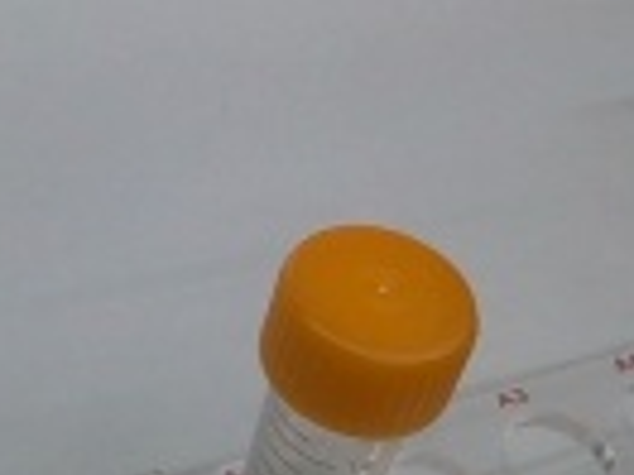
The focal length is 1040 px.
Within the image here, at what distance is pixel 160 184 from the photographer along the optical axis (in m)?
0.299

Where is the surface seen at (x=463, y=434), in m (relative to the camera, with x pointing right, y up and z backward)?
(0.021, -0.029, -0.163)

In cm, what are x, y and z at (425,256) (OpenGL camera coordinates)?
(1.1, -0.2, -11.3)

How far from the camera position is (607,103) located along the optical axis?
15.02 inches

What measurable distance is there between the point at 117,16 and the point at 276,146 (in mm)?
86

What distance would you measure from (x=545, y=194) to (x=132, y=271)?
0.442ft

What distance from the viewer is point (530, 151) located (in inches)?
13.78

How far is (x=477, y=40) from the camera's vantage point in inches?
15.67

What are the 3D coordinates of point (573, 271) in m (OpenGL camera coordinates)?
(0.071, -0.009, -0.309)

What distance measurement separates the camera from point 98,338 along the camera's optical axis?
251mm

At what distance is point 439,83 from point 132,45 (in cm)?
10.8

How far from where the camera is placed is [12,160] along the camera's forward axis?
29.4 cm

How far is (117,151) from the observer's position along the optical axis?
307 mm

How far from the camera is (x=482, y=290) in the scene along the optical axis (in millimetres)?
295

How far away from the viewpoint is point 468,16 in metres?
0.412
